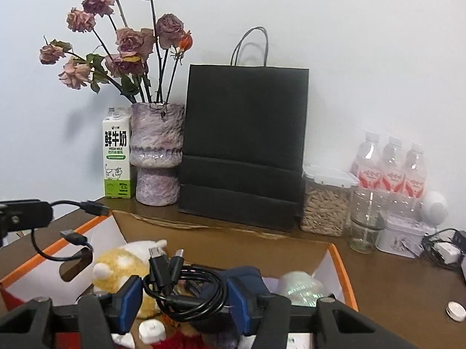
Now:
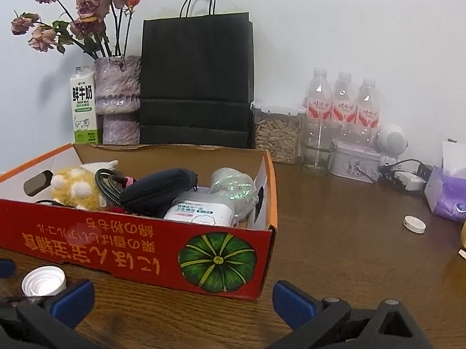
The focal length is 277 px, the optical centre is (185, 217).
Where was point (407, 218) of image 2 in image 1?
[450, 305]
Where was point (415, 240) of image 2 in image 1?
[456, 330]
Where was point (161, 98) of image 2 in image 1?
[206, 156]
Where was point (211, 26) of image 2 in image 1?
[265, 80]
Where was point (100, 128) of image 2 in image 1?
[133, 179]
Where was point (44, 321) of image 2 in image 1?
on the gripper
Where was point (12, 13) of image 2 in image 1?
[42, 40]
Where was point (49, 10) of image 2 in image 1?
[83, 40]
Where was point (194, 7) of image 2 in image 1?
[243, 52]
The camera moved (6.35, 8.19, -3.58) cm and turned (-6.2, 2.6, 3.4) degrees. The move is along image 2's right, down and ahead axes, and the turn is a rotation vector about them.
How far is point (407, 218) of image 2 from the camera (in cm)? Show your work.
Same point in image 1: (450, 305)
Lens distortion: too large to triangulate
Estimated depth ~ 32.6 cm
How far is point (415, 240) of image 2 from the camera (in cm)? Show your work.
Same point in image 1: (456, 330)
Lens distortion: too large to triangulate
Estimated depth ~ 28.9 cm
